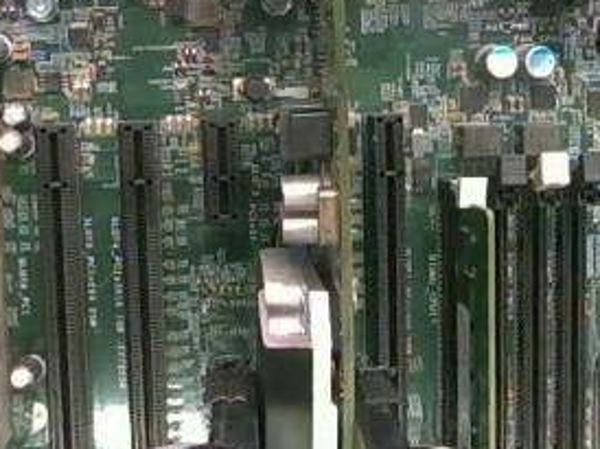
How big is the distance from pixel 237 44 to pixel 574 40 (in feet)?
0.285

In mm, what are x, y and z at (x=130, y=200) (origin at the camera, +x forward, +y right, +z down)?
(216, -43, -6)

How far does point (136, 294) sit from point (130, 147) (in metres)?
0.038

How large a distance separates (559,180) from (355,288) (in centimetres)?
5.7

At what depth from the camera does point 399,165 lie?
0.218 m

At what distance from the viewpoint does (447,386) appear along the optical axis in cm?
23.1

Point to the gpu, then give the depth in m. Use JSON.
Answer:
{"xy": [294, 366], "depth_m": 0.137}

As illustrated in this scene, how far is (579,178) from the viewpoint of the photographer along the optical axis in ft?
0.696

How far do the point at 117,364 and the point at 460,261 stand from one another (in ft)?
0.298

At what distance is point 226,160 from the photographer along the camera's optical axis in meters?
0.216

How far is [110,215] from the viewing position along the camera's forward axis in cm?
21.8

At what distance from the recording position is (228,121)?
0.215 m

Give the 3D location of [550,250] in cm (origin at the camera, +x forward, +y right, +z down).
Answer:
(22.8, 6.4, 0.6)

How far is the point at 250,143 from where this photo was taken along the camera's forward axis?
21.8 cm

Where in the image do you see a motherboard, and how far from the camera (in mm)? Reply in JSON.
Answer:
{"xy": [187, 82], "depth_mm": 214}

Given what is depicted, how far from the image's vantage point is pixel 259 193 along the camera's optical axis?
22.0 centimetres
